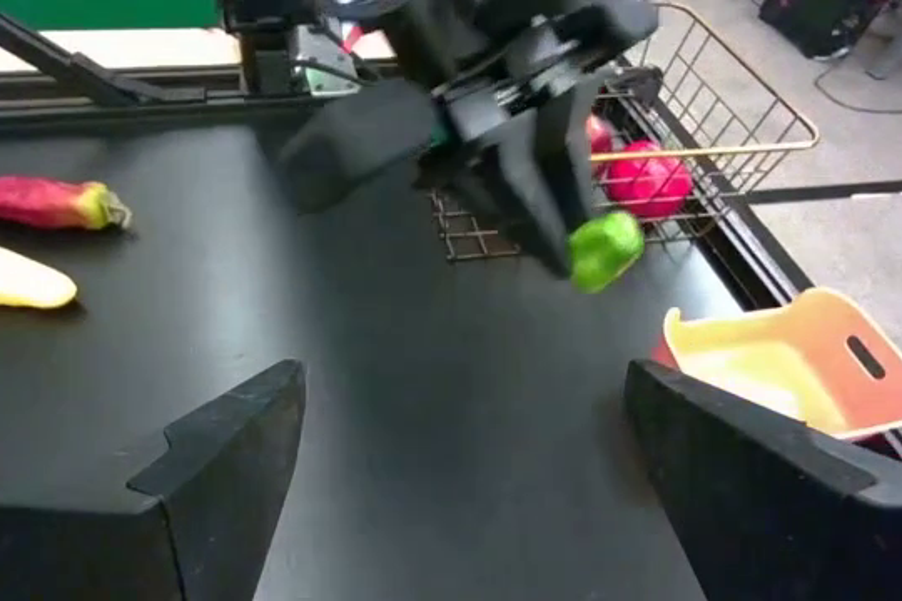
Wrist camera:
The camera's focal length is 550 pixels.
1. Suppose a leash fixed at the camera lets a toy go as far as the green lime-like fruit at (607, 244) at most. Could the toy get to the tiny red chilli at (42, 202)?
no
2. If the true camera distance of the green lime-like fruit at (607, 244) were mistakenly recorded as the distance of the tiny red chilli at (42, 202), would the recorded value for the tiny red chilli at (42, 202) be too high or too low?
too low
3. Is it accurate to tell a viewer of this photo that the green lime-like fruit at (607, 244) sits on the right side of the tiny red chilli at (42, 202)?
yes
4. Which arrow key, left or right, moves a cursor on this image from the green lime-like fruit at (607, 244) toward the tiny red chilli at (42, 202)?
left
